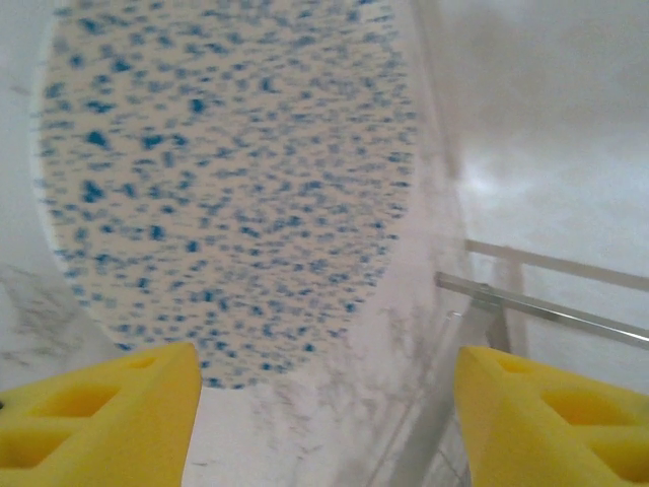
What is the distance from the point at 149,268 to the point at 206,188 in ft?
0.148

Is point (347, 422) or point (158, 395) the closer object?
point (158, 395)

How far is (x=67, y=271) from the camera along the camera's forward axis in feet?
0.475

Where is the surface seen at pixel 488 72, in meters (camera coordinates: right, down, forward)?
(0.139, -0.143, 0.333)

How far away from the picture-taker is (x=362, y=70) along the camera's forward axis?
0.855 feet

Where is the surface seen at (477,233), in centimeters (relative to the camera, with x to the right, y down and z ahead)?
(19.2, -1.0, 49.4)

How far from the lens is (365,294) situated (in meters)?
0.307

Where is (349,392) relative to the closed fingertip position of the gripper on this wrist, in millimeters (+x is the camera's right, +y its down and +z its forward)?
(23, 107, 266)

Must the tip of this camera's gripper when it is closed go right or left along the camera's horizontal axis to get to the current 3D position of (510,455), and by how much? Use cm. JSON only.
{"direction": "right", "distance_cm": 3.2}

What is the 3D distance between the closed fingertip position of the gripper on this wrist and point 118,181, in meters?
0.116

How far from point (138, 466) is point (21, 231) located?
0.124 metres

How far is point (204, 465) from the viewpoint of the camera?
24.3cm

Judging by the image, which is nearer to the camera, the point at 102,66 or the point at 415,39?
the point at 102,66

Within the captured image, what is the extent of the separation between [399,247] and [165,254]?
0.246 m

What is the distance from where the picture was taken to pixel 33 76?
0.144 m

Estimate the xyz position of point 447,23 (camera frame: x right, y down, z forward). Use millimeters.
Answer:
(102, -178, 322)

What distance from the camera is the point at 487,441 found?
7.7 centimetres

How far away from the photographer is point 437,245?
0.447 meters

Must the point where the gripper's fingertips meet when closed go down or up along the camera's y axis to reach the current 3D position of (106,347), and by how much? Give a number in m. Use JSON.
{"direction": "down", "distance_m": 0.020}

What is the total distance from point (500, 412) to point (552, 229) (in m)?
0.409

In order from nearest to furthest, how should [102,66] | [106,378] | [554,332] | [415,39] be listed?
[106,378], [102,66], [415,39], [554,332]

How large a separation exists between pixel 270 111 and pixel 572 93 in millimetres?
247

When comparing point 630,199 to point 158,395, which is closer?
point 158,395

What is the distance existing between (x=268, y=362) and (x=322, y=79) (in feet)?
0.566

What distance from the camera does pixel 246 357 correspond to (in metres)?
0.227

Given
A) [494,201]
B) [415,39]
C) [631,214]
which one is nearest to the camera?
[415,39]

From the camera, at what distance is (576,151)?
1.115ft
